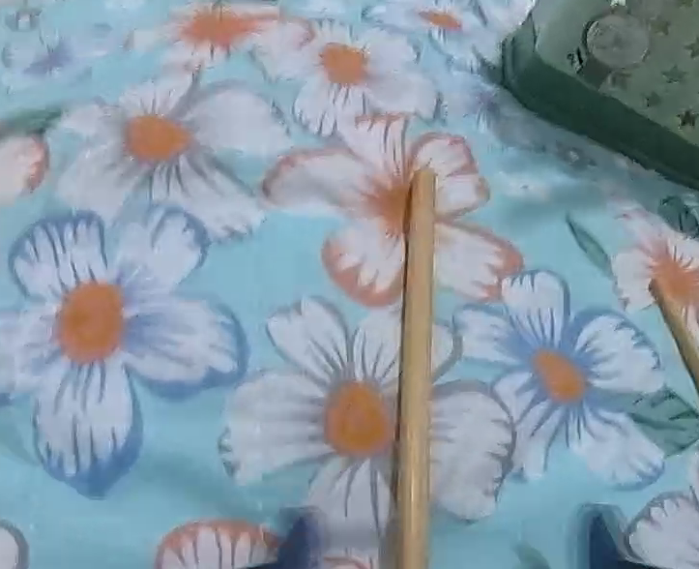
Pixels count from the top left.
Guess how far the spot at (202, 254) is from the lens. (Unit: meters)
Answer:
0.151m
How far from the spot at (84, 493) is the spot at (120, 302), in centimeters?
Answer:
4.6cm
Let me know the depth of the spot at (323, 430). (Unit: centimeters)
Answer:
13.2cm
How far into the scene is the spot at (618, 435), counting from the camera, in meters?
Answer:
0.148m
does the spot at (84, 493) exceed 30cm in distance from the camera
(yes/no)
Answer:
no
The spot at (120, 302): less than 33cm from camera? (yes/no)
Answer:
yes
